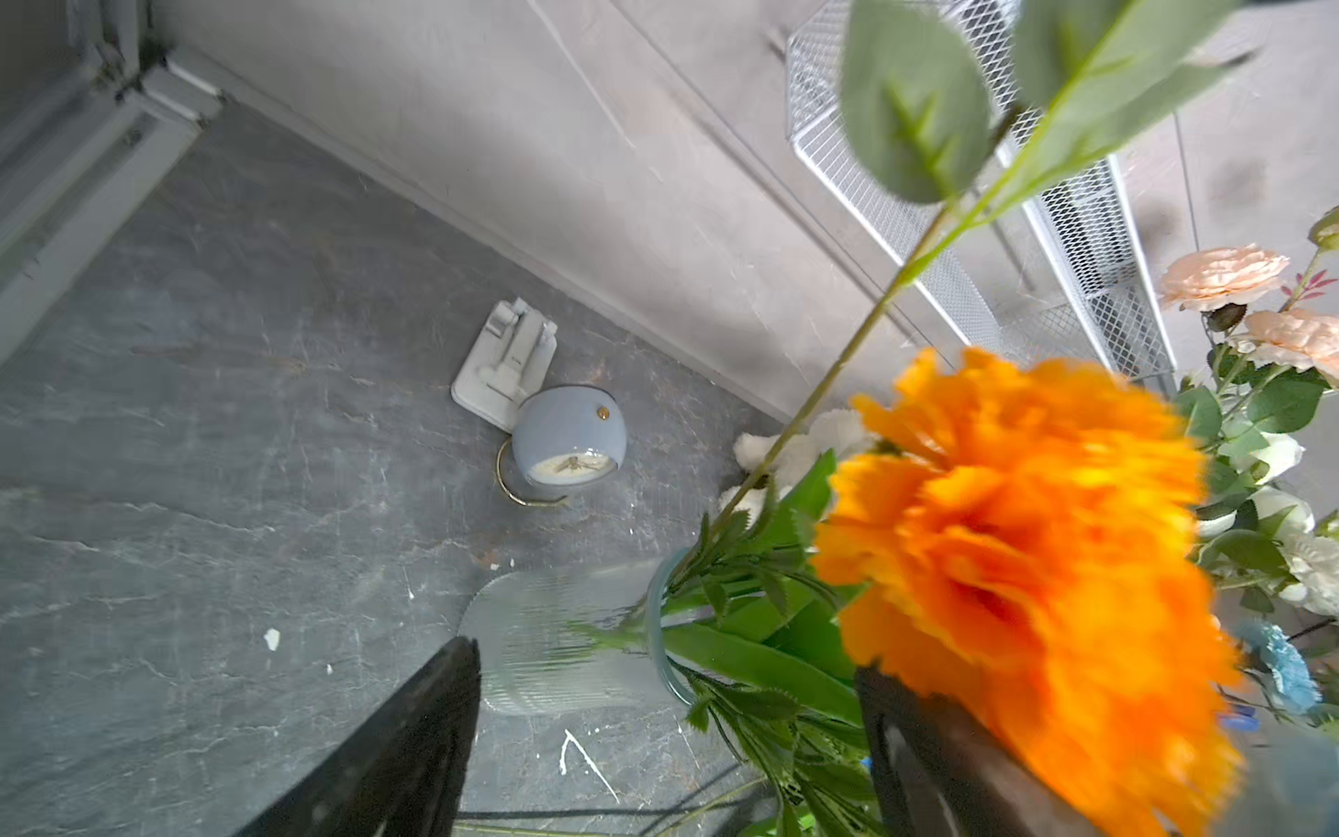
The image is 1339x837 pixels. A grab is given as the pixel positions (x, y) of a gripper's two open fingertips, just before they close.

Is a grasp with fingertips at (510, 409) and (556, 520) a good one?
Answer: No

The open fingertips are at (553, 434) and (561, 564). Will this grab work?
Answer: No

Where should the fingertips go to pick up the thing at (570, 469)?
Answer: [[573, 375], [577, 490]]

